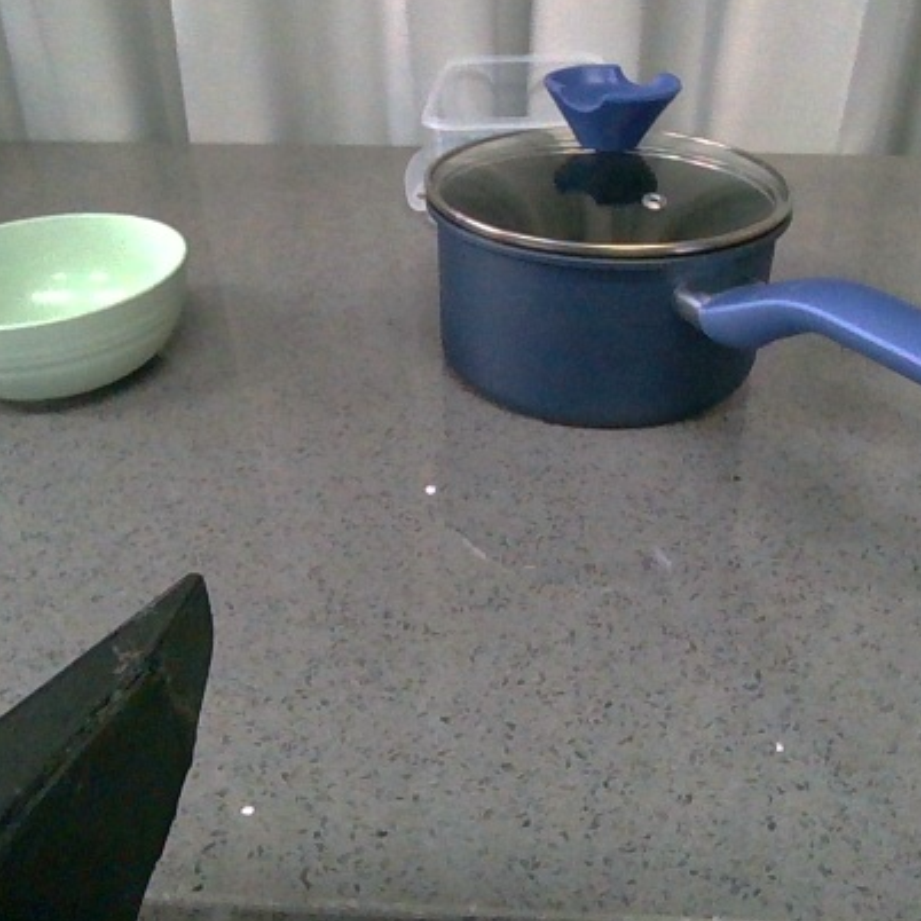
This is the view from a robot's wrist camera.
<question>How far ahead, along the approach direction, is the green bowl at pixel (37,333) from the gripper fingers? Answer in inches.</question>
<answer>Around 10.7 inches forward.</answer>
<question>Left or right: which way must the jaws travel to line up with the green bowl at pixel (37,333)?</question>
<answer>Left, I think.</answer>
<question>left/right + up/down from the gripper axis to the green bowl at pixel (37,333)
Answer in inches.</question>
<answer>It's 8.0 inches left and 4.0 inches down.</answer>
